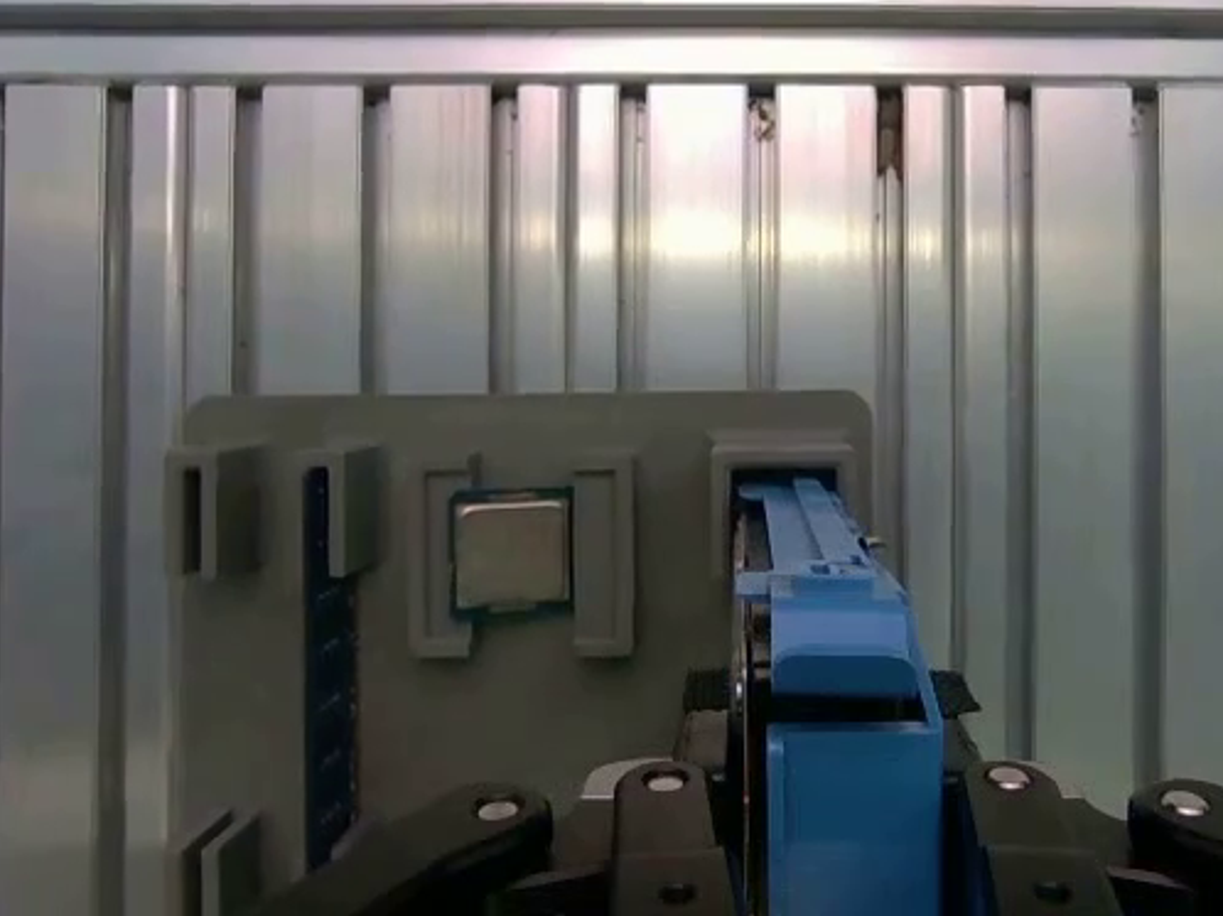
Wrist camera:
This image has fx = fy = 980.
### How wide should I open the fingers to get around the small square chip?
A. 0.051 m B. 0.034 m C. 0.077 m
B.

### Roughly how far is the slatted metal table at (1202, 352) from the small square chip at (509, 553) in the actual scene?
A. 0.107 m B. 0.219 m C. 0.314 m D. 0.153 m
B.

